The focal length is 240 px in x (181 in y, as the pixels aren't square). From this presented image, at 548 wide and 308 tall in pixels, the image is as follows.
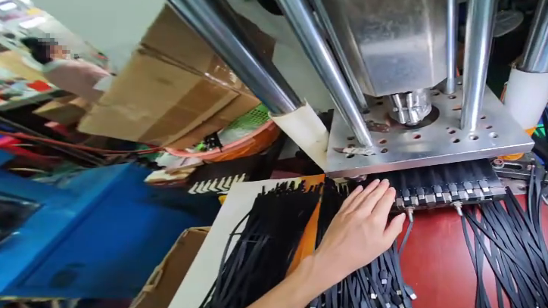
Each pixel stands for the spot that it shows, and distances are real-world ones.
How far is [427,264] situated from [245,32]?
0.502 meters

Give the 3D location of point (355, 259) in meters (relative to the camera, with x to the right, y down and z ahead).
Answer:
(0.088, 0.165, 0.258)

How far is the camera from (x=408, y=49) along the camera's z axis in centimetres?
22.1

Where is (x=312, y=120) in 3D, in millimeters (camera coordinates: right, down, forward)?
(63, -75, 414)

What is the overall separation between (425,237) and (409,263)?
6.0cm

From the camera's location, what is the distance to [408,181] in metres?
0.332

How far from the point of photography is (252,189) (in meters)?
0.661

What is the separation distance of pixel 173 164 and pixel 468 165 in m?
0.864

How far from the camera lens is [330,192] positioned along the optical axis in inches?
20.69

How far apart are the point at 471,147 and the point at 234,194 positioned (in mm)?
561

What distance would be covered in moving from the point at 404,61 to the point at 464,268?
38.4 centimetres

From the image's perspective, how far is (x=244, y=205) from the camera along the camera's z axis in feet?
2.001

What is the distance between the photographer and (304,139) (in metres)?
0.444

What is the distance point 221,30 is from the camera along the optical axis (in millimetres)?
351

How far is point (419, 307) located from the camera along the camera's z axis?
26.0 centimetres

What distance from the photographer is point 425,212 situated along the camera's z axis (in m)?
0.365

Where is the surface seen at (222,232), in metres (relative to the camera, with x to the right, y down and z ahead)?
(-0.096, 0.215, 0.563)
